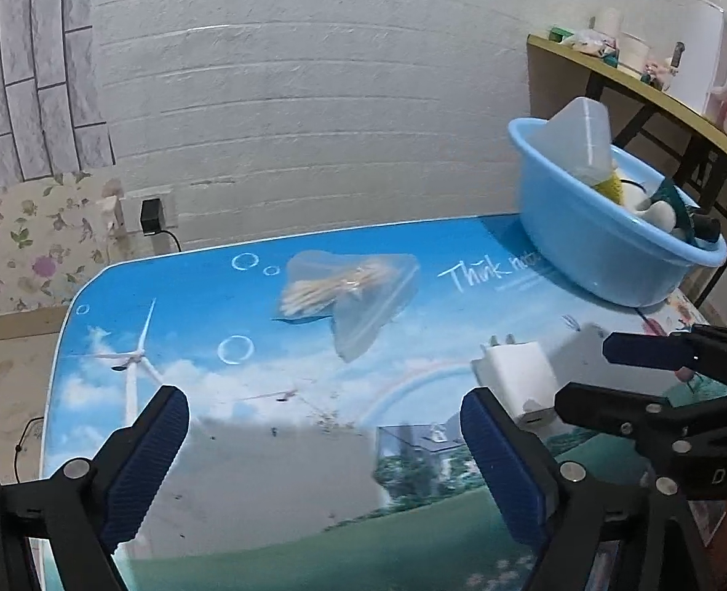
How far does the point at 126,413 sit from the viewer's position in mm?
163

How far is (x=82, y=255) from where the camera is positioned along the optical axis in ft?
2.168

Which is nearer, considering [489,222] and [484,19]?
[489,222]

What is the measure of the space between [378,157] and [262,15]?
1.252 ft

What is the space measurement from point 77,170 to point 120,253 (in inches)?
8.66

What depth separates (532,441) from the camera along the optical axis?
0.082m

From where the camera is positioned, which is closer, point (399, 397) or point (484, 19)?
point (399, 397)

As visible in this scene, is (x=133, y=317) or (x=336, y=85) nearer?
(x=133, y=317)

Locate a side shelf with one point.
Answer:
(659, 103)

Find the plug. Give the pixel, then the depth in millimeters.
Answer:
(518, 373), 186 millimeters

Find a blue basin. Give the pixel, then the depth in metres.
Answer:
(604,238), 0.234 metres

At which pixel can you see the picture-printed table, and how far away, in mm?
(259, 521), 139 mm

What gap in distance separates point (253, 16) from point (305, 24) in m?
0.093

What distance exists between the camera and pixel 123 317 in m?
0.207

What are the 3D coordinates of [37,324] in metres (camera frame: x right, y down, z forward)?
(-0.835, 0.083, 0.706)

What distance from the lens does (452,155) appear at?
0.823 meters

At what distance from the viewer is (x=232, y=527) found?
13.4 centimetres

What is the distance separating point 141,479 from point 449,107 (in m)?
0.835

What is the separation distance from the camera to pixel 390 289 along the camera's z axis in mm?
225

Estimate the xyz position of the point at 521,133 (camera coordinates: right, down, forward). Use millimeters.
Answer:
(156, -154, 319)

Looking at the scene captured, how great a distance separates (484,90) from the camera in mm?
724
